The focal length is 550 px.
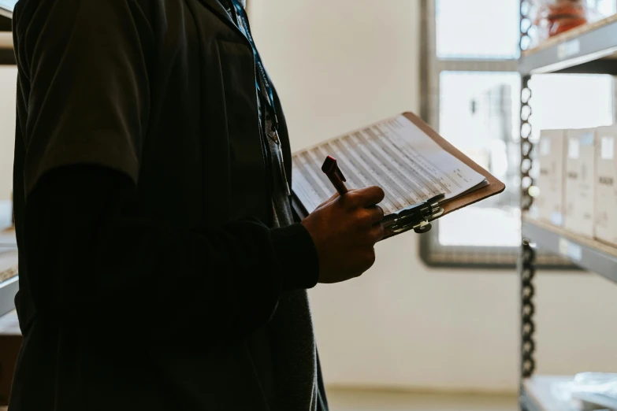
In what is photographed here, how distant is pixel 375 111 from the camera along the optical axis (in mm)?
2498

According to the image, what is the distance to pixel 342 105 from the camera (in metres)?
2.49

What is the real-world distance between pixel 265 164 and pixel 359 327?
2006 mm

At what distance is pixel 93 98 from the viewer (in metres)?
0.47

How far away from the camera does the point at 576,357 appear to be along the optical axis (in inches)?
97.6

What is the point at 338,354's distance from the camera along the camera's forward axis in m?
2.55

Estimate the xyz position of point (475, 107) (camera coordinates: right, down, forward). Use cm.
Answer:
(77, -45, 252)

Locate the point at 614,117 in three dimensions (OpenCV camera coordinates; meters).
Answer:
(1.37, -0.39, 2.46)

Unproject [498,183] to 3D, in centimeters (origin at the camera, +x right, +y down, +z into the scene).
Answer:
(23, -3, 67)

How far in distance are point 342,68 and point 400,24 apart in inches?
12.8

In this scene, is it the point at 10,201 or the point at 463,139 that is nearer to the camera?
the point at 10,201

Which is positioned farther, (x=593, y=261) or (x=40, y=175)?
(x=593, y=261)

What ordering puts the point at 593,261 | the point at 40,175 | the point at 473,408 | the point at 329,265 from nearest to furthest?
the point at 40,175 < the point at 329,265 < the point at 593,261 < the point at 473,408

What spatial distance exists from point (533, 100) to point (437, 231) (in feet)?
2.46

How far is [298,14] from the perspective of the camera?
247 centimetres

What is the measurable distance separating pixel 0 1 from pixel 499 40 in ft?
7.34

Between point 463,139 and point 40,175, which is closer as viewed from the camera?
point 40,175

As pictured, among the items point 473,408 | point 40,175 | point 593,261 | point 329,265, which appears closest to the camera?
point 40,175

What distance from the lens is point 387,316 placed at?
2.53 meters

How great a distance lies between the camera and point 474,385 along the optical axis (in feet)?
8.24

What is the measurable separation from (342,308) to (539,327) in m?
0.90

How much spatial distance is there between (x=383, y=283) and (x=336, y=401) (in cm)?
57

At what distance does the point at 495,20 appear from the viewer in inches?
98.4
